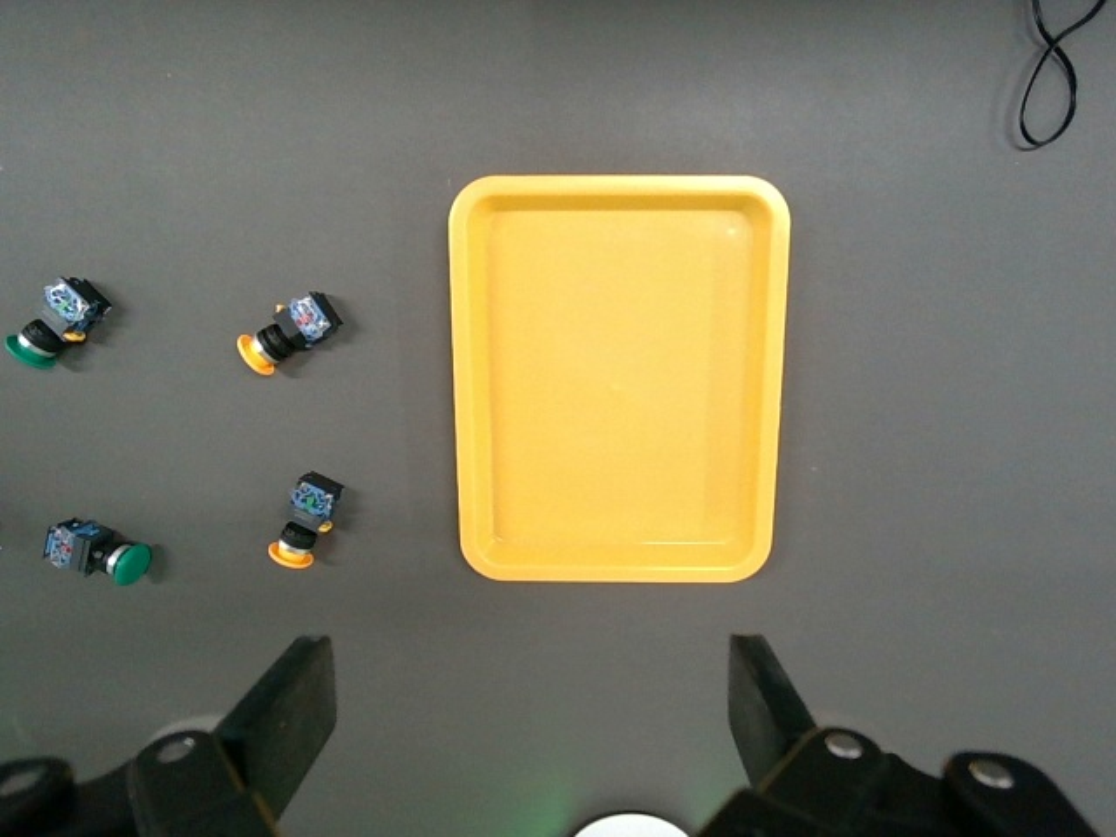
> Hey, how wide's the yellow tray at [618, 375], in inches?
10.6
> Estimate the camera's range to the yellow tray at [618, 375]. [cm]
57.2
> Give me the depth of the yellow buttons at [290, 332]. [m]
0.551
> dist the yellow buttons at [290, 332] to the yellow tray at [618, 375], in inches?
10.7
